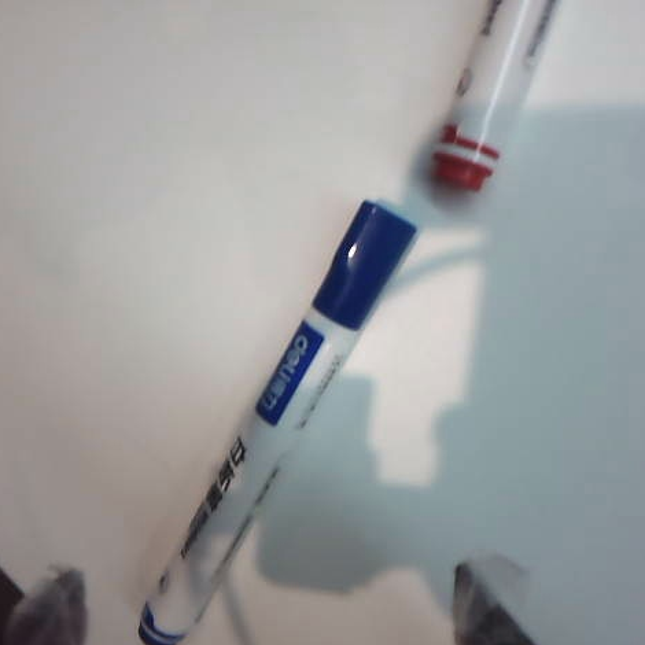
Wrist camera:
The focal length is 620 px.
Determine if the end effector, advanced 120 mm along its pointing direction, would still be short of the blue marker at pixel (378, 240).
no
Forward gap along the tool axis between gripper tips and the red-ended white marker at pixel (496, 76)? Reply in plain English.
The forward offset of the red-ended white marker at pixel (496, 76) from the gripper's fingertips along the gripper's axis is 95 mm.
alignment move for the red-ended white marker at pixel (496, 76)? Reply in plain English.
To line the gripper up with the red-ended white marker at pixel (496, 76), it should move 46 mm right and 55 mm up.
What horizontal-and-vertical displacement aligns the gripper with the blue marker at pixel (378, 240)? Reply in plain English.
The alignment correction needed for the blue marker at pixel (378, 240) in the tool frame is 20 mm right and 18 mm up.
